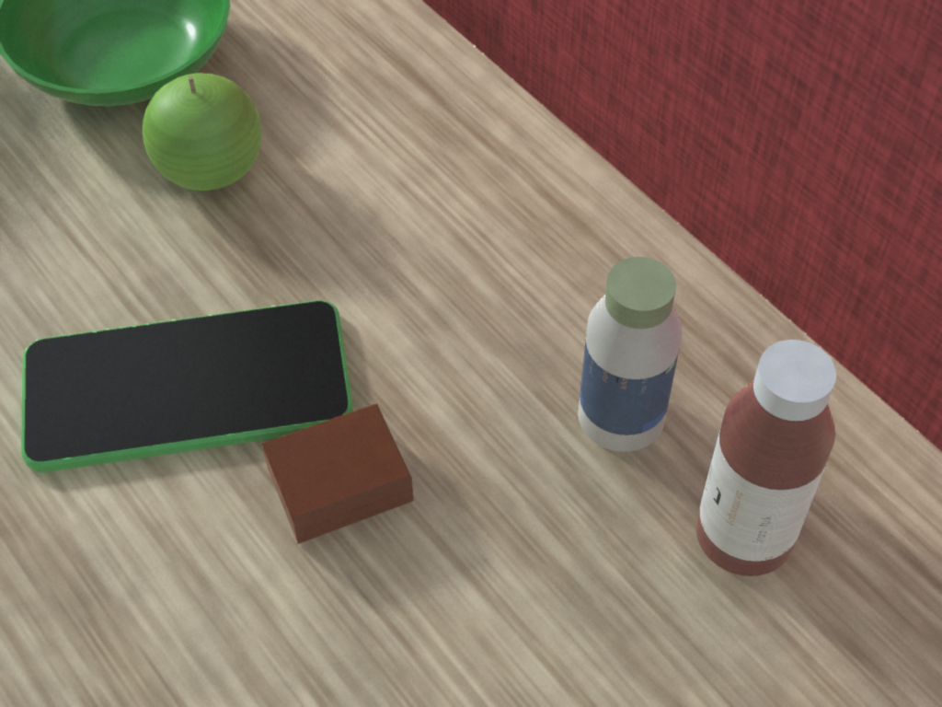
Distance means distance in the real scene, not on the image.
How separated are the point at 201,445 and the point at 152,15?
318mm

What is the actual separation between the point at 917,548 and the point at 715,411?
11.5 centimetres

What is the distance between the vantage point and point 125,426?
0.678 m

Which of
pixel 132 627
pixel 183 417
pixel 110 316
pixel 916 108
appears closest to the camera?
pixel 132 627

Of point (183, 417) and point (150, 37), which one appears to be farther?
point (150, 37)

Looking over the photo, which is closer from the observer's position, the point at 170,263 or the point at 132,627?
the point at 132,627

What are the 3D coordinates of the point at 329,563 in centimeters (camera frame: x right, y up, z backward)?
(-6.5, -9.7, -64.4)

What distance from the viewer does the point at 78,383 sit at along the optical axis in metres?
0.693

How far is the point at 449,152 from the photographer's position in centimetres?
79.5

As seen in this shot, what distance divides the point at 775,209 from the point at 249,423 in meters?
0.476

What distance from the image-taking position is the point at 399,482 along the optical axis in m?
0.643

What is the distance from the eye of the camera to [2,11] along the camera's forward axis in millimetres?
815

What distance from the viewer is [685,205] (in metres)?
1.091

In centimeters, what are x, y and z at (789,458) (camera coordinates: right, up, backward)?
(12.8, -4.2, -56.1)

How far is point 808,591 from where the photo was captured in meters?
0.635

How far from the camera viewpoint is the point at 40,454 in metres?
0.669

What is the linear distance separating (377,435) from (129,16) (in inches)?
14.12

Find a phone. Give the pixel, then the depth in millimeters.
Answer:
(181, 385), 692 millimeters
